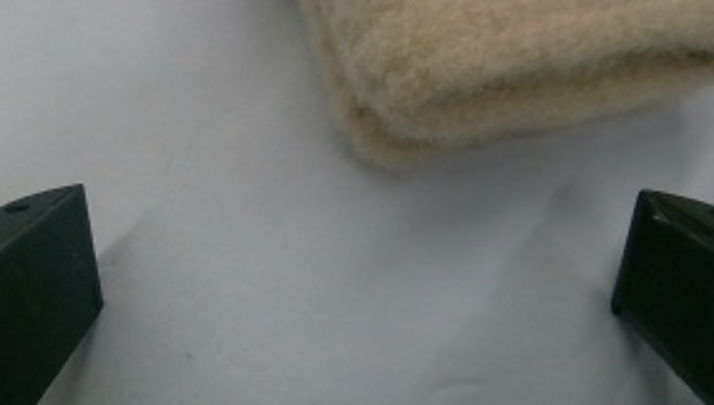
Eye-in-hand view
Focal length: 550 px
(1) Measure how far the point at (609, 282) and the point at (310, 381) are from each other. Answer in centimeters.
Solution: 5.7 cm.
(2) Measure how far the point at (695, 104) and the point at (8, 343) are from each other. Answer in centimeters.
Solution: 13.6 cm.
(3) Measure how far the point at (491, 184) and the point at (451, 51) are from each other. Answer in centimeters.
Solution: 4.1 cm.
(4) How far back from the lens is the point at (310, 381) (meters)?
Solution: 0.089 m.
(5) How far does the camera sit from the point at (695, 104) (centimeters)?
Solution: 12.3 cm.
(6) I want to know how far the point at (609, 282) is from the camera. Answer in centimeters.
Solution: 10.2 cm.
